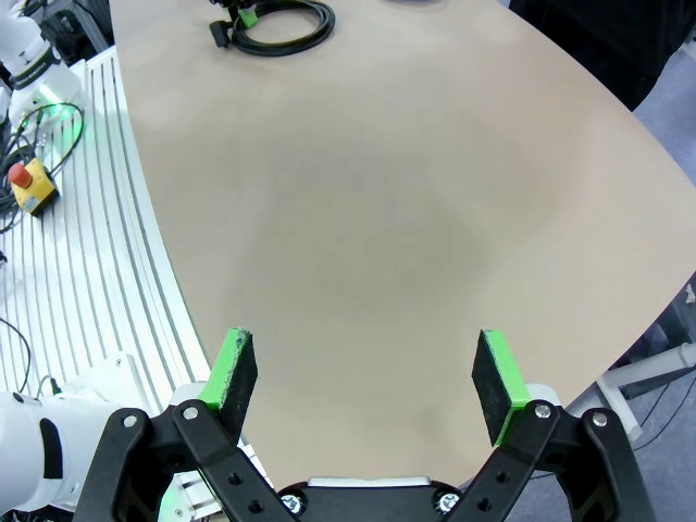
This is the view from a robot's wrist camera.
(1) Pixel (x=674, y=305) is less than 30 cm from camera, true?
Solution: Nope.
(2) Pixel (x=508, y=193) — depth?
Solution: Approx. 37.1 cm.
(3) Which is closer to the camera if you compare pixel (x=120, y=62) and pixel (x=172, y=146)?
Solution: Pixel (x=172, y=146).
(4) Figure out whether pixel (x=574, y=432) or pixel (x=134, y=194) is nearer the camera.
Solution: Pixel (x=574, y=432).
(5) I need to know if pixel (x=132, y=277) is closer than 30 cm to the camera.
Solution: Nope.
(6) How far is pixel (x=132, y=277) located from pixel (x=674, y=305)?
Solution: Approx. 119.2 cm.
